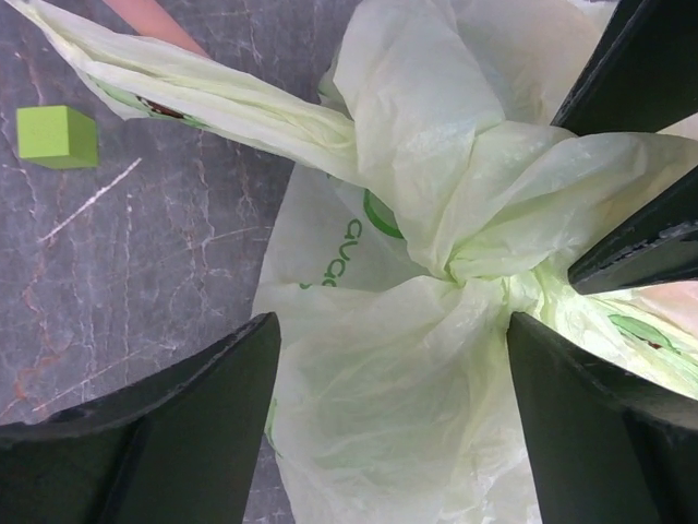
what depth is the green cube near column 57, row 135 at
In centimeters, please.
Around 24.5 centimeters
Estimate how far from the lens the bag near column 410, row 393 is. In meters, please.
Around 0.139 meters
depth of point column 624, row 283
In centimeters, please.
Around 11.9 centimeters
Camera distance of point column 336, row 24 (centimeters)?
Around 26.3 centimeters
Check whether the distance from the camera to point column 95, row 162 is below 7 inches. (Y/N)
N
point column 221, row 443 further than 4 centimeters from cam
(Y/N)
Y
